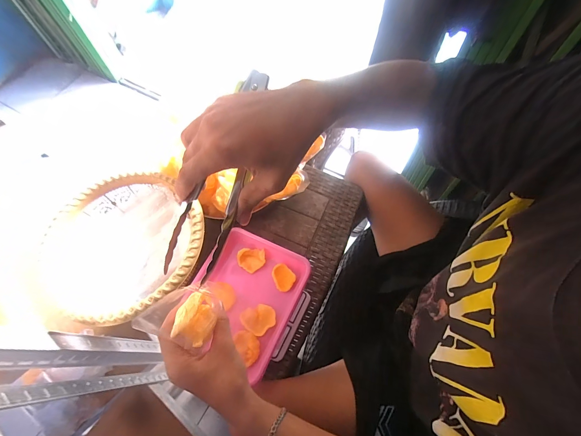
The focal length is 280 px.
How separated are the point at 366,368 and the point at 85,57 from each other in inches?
80.23

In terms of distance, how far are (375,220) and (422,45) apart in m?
0.383

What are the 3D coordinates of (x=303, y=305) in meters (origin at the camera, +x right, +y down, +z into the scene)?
(0.024, 0.161, 0.520)

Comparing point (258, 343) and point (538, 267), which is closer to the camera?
point (538, 267)

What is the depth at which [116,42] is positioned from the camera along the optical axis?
1.629 m

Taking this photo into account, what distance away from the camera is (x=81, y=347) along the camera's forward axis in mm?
478

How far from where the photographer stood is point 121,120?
60.28 inches

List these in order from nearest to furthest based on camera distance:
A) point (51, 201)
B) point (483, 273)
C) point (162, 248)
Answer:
1. point (483, 273)
2. point (162, 248)
3. point (51, 201)

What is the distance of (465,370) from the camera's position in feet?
0.962

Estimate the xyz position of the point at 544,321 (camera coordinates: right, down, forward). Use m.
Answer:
(0.185, 0.075, 0.204)

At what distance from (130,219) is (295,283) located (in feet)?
1.159

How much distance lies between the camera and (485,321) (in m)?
0.271

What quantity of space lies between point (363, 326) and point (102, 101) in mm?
1681

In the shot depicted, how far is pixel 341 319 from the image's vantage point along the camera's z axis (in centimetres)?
61.8

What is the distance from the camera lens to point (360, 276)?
650mm

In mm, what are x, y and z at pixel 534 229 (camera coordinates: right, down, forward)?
(213, 10, 246)

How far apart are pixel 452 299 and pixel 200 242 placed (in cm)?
37.7

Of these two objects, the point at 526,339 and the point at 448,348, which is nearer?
the point at 526,339

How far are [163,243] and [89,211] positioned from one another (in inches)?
5.99

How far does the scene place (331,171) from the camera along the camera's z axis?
122.3 cm

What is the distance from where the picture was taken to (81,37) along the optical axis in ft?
4.626

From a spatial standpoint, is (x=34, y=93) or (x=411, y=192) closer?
(x=411, y=192)

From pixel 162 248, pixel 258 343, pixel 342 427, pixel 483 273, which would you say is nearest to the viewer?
pixel 483 273
